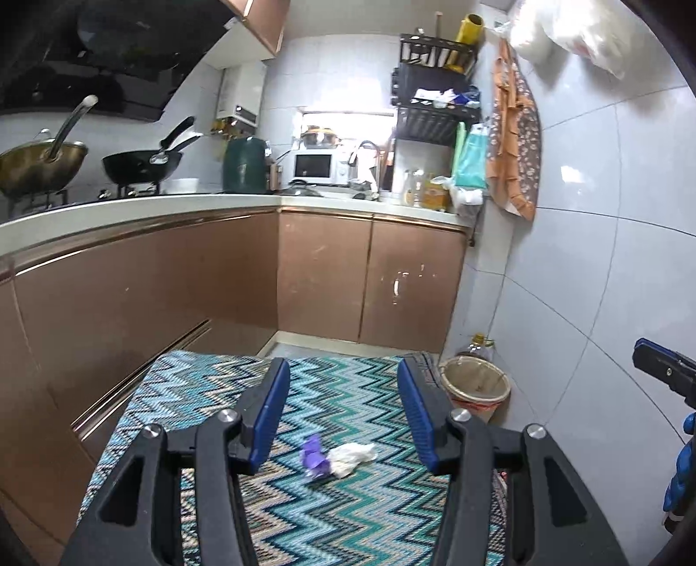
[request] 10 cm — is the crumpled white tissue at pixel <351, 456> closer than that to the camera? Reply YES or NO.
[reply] NO
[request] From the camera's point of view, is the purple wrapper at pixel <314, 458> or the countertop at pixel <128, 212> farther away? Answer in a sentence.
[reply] Of the countertop at pixel <128, 212> and the purple wrapper at pixel <314, 458>, the one sitting further away is the countertop.
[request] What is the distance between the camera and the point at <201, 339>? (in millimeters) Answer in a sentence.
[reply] From where the picture was taken, the point at <201, 339> is about 740 mm away.
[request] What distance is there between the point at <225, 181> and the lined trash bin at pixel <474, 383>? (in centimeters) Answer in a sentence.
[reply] A straight line from the point at <225, 181> to the lined trash bin at pixel <474, 383> would be 152.8 cm long.
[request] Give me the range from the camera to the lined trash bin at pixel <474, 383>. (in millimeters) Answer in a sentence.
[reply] The depth of the lined trash bin at pixel <474, 383> is 953 mm.
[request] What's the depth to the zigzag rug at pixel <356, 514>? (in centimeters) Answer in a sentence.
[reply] The depth of the zigzag rug at pixel <356, 514> is 23.5 cm.
